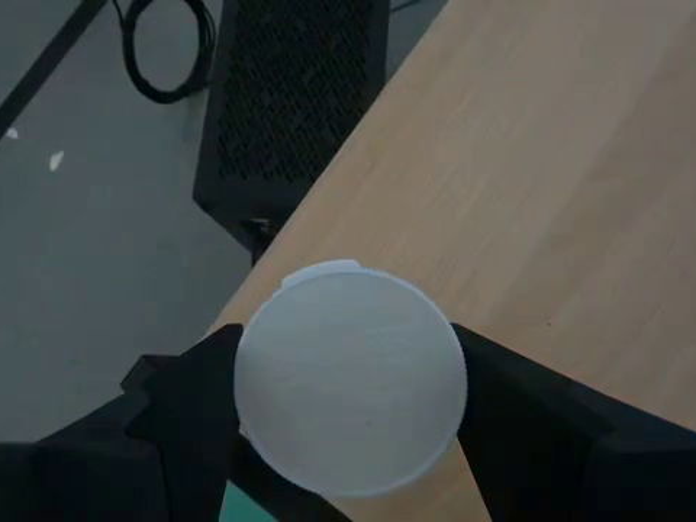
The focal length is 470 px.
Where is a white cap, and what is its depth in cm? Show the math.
Position in the image: (350, 380)
Endpoints: (244, 329), (454, 434)
Span in pixels = √((454 - 244)² + (434 - 329)²) = 235 px
Actual span ≈ 4.2 cm
Distance from the camera = focal length · actual span / span in pixels = 470 · 4.2 / 235 = 8.4 cm
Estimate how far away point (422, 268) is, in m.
0.150
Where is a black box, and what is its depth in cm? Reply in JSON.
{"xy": [296, 100], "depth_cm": 65.2}
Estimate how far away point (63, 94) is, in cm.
137.2
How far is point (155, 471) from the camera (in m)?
0.059
